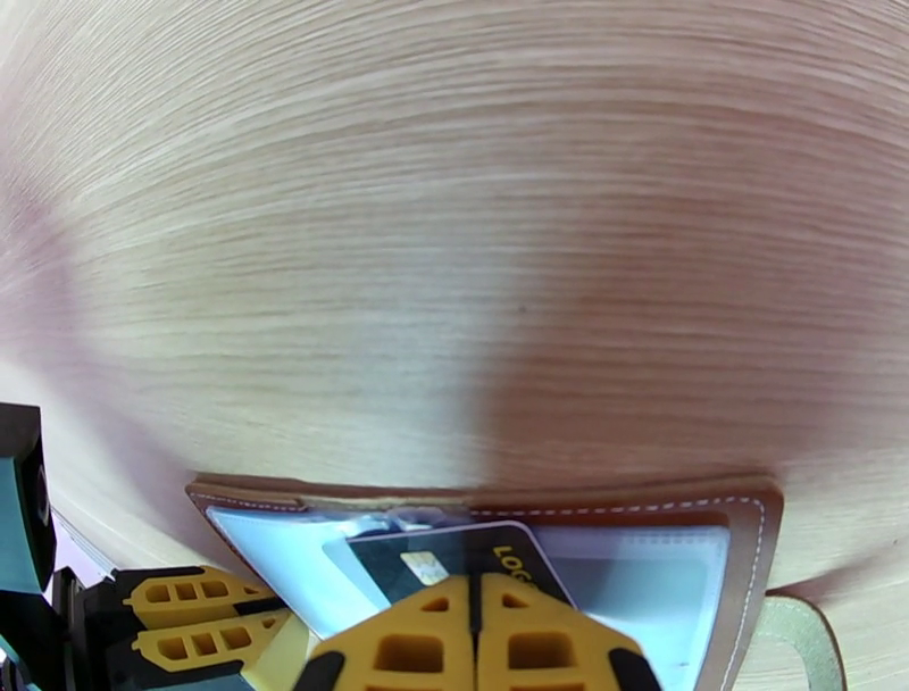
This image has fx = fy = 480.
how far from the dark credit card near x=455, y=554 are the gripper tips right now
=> 10 millimetres
